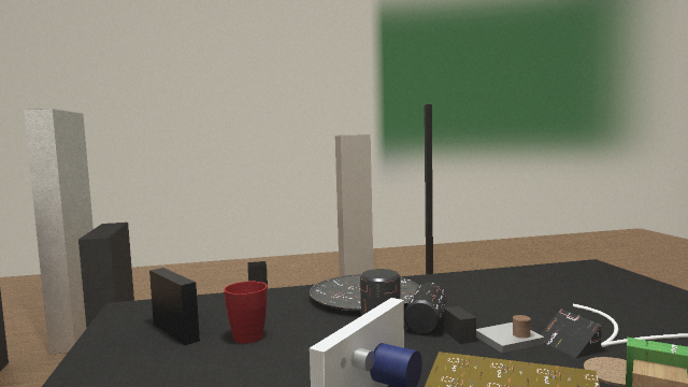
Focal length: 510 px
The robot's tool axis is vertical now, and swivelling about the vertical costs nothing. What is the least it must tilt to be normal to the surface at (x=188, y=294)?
about 90°
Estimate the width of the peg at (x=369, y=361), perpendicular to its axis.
about 25 millimeters
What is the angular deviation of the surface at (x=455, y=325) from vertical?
about 0°
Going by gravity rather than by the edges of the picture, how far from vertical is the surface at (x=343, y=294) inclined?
about 90°
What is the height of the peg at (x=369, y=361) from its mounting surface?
about 21 millimeters
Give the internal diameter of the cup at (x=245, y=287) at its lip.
about 73 millimeters
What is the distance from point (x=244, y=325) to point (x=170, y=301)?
about 154 millimeters
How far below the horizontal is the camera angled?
about 7°
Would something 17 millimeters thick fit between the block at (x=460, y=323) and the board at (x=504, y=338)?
no
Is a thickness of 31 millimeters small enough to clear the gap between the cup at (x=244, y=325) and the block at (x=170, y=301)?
yes
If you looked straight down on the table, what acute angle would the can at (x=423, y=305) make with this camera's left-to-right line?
about 72°
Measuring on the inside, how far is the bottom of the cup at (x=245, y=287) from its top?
about 87 millimeters
